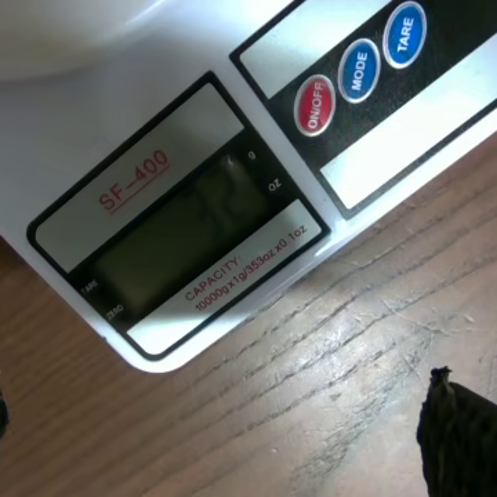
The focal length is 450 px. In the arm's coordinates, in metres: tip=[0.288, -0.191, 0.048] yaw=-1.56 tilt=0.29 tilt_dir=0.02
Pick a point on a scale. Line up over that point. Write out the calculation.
Scale: at (176, 170)
Spot straight below the gripper: (214, 335)
Offset right in the picture ~ -0.010 m
Offset up in the picture ~ 0.050 m
Picture right, in the arm's axes = (cos(yaw), sin(yaw)) = (cos(-1.56), sin(-1.56)) = (0.011, -1.000)
Picture up, in the arm's axes = (-sin(yaw), cos(yaw)) = (1.000, 0.011)
Move = offset right * picture right + offset up * picture up = -0.010 * (0.011, -1.000) + 0.050 * (1.000, 0.011) = (0.050, 0.011) m
Target = tip + move = (0.288, -0.191) + (0.050, 0.011) = (0.338, -0.180) m
Length of the move = sqrt(0.050**2 + 0.011**2) = 0.051 m
Lined up already (within 0.02 m)? 0.051 >= 0.02, so no
